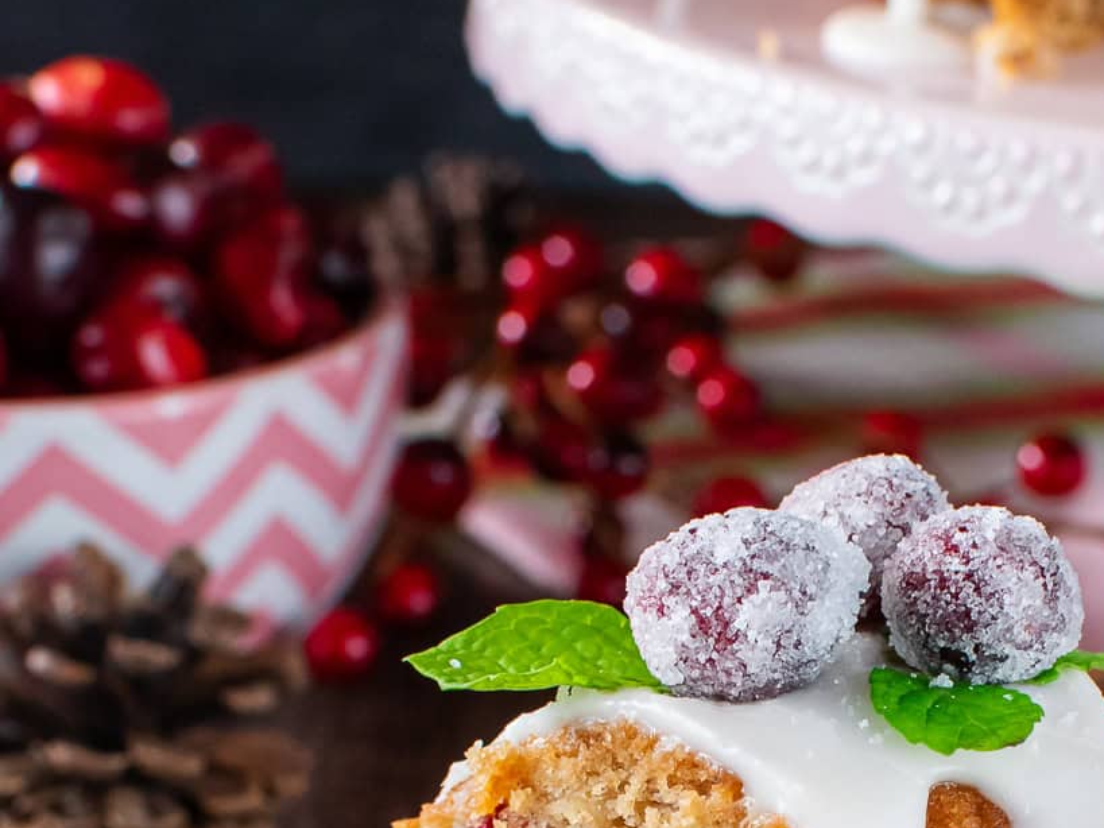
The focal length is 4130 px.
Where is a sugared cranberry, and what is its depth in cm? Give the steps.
Location: (746, 603)
Edges: (634, 627), (868, 576)
Span in the image = sqrt((868 - 634)^2 + (627 - 576)^2) = 239 px
Physical span: about 1.8 cm
Depth = focal length * physical span / span in the image = 4130 * 1.8 / 239 = 31.1 cm
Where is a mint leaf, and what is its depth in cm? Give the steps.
Location: (539, 652)
Edges: (406, 661), (634, 647)
Span in the image = sqrt((634 - 406)^2 + (661 - 647)^2) = 228 px
Physical span: about 1.8 cm
Depth = focal length * physical span / span in the image = 4130 * 1.8 / 228 = 32.6 cm
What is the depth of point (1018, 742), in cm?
32.2
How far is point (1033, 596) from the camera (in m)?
0.321
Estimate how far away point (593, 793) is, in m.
0.326
